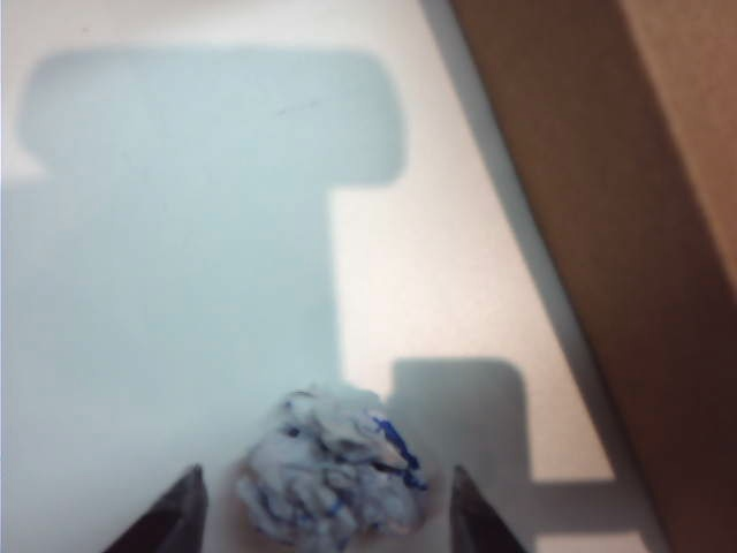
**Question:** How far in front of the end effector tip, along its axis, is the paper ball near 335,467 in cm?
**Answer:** 1.6 centimetres.

